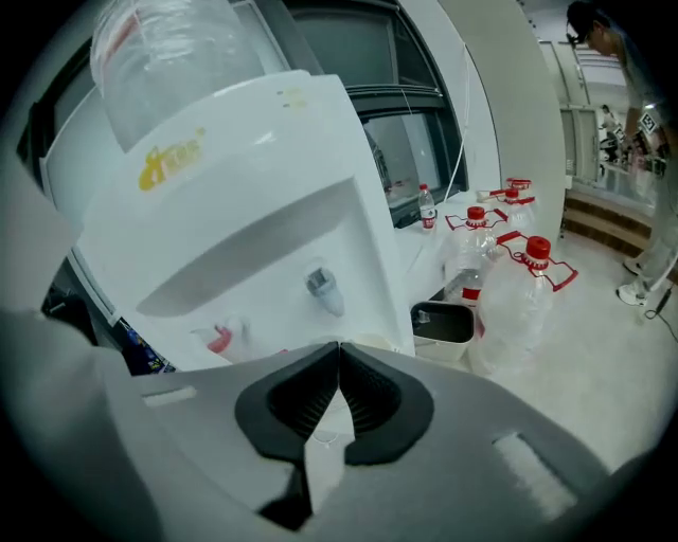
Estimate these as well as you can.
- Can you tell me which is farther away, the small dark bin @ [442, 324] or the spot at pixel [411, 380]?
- The small dark bin @ [442, 324] is deeper.
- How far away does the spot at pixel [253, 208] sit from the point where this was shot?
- 10.2 cm.
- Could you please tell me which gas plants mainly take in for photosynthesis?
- Carbon dioxide
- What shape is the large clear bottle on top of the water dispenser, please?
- It is roughly cylindrical.
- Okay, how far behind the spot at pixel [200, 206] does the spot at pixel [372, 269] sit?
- Estimated 8.1 cm.
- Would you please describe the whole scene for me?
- A gripper with dark fingertips is in front of a white water dispenser that has a large clear bottle on top. To the right, several clear plastic bottles with red caps stand near a window. Further back, a person in a dark cap is standing near some brown steps.
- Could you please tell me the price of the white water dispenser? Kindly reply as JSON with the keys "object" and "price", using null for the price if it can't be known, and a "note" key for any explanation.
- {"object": "white water dispenser", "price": null, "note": "The price can't be told from the photo."}
